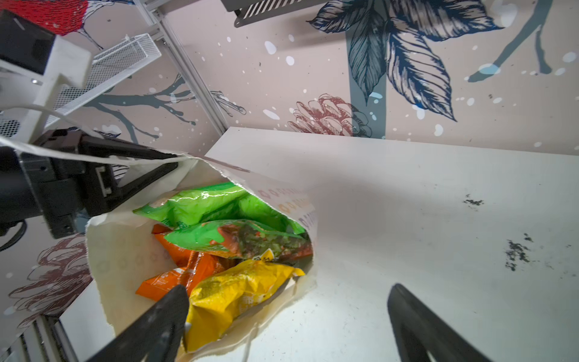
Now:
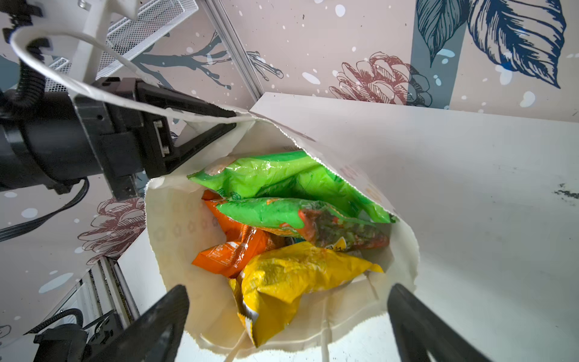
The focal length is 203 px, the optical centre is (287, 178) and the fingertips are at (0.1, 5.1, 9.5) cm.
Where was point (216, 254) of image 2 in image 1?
[162, 281]
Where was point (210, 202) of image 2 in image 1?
[160, 235]
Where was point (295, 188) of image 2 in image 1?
[239, 214]
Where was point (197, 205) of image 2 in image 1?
[146, 239]
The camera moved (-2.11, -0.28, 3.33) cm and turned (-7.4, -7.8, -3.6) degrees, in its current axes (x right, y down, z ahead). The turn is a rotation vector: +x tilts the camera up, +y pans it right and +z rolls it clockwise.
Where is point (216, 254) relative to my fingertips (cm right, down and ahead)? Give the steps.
Match in image 1: (162, 281)
Lens distortion: small, but non-square pixels can throw off triangulation
Depth by eye: about 21.1 cm
Right of the camera: about -7.4 cm
Down from the camera: about 7.3 cm
Offset = (right, down, depth) - fingertips = (-7.4, 7.3, 21.1) - (0.1, 5.1, 9.5) = (-7.5, 2.2, 11.6) cm
Between the fingers? no
